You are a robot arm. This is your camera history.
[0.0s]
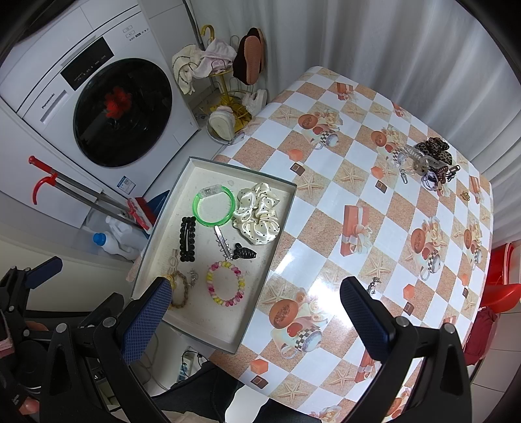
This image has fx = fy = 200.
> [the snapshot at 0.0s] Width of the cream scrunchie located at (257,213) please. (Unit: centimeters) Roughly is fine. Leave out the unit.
7
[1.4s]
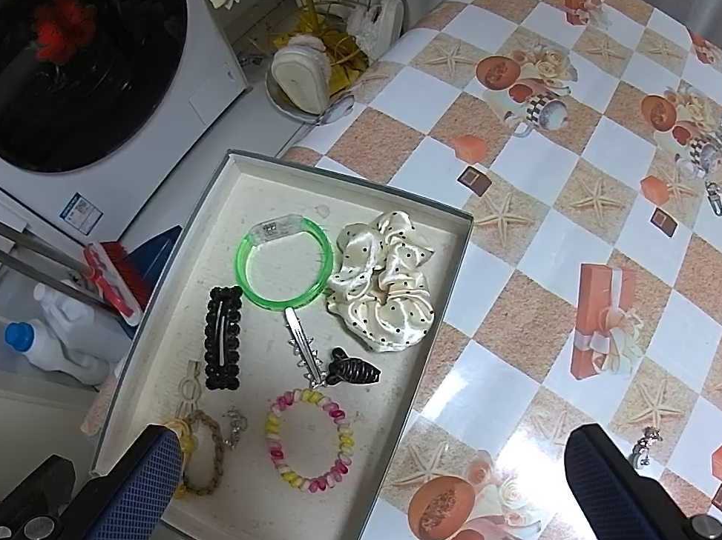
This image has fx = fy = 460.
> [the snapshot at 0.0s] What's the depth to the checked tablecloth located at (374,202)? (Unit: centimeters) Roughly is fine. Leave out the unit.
34
